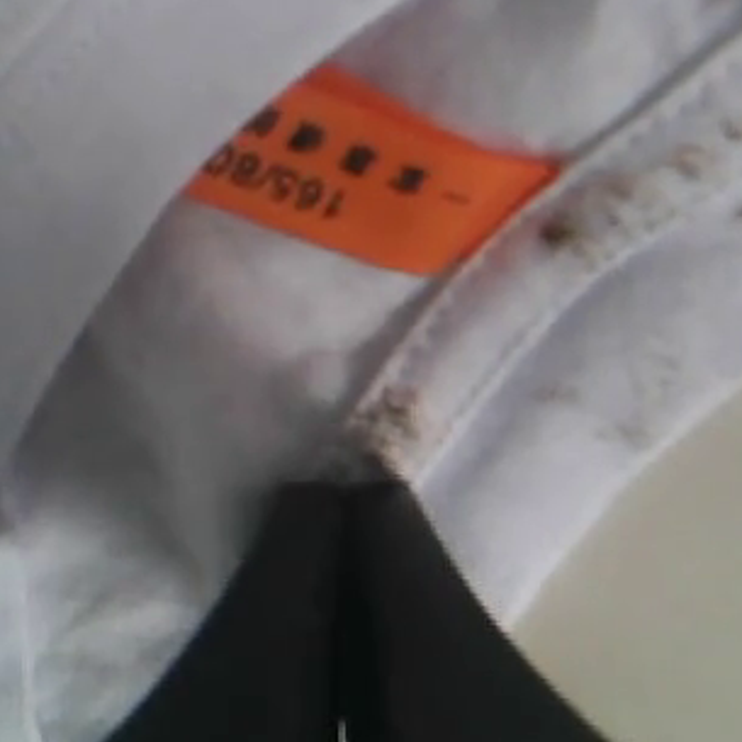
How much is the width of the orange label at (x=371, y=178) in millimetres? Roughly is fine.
15 mm
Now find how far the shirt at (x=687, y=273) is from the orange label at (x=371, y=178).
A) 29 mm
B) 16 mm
A) 29 mm
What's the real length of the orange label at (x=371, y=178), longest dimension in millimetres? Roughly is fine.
24 mm
